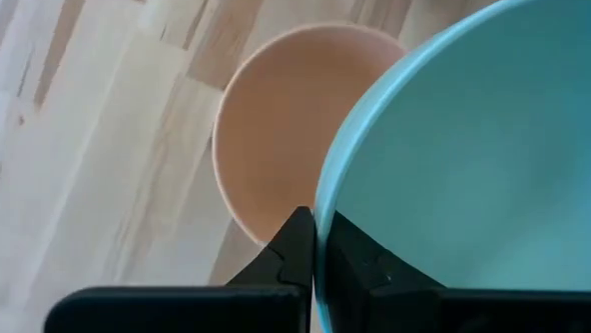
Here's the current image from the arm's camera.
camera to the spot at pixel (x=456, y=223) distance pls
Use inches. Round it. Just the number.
5

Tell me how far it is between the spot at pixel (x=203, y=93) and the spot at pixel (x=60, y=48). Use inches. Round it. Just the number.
5

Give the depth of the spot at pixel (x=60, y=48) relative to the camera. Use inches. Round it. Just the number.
10

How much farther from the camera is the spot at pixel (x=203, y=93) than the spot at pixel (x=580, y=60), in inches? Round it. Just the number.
7

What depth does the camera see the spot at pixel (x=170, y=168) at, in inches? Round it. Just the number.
11

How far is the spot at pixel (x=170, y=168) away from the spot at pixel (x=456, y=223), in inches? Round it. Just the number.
9

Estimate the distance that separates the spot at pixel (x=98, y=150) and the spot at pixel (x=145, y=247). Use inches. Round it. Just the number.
4

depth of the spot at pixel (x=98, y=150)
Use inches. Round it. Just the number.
11

